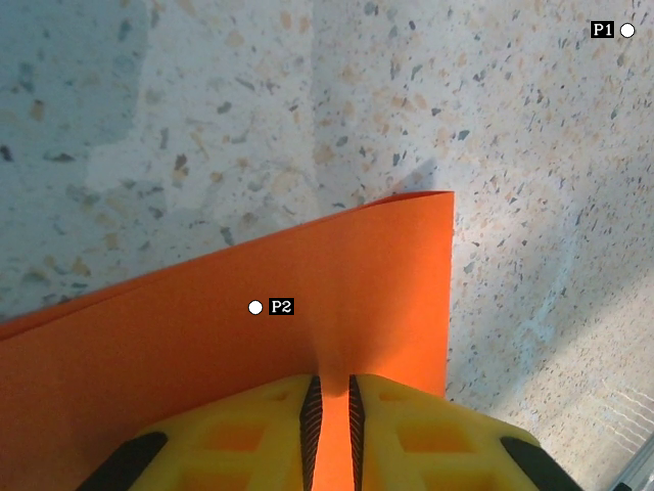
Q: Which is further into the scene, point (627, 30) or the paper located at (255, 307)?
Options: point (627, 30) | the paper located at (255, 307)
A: point (627, 30)
